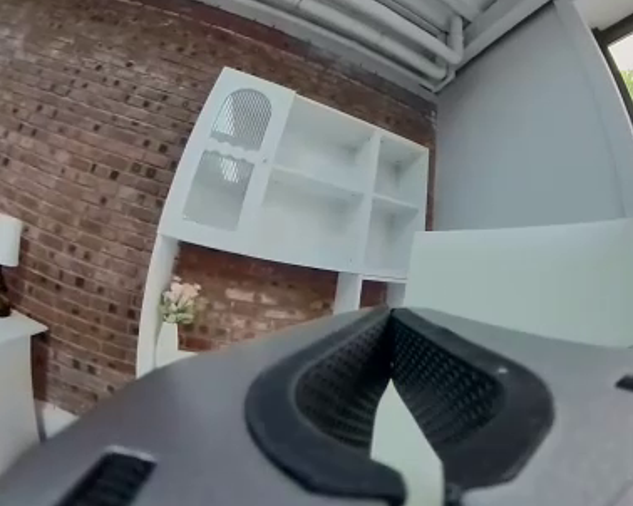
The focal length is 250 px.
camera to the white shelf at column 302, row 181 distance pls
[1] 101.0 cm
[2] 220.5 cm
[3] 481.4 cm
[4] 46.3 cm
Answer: 1
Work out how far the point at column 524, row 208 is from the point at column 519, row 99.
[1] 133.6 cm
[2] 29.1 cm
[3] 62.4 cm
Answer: 3
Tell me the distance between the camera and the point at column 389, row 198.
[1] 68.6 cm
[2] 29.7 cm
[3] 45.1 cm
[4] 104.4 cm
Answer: 4
